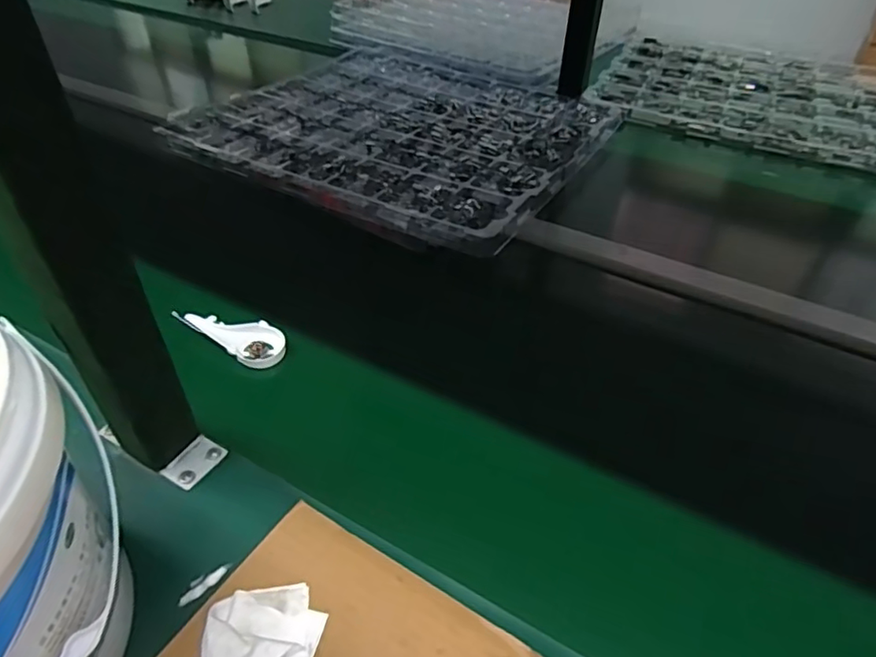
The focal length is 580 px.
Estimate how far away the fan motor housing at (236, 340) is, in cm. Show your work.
Endpoints: (180, 321), (282, 332)
Physical size ≈ 9.5 cm
Apparent size = √((282 − 180)² + (332 − 321)²) = 103 px
Distance from the camera = focal length × physical size ÷ apparent size = 580 × 9.5 ÷ 103 = 53.5 cm
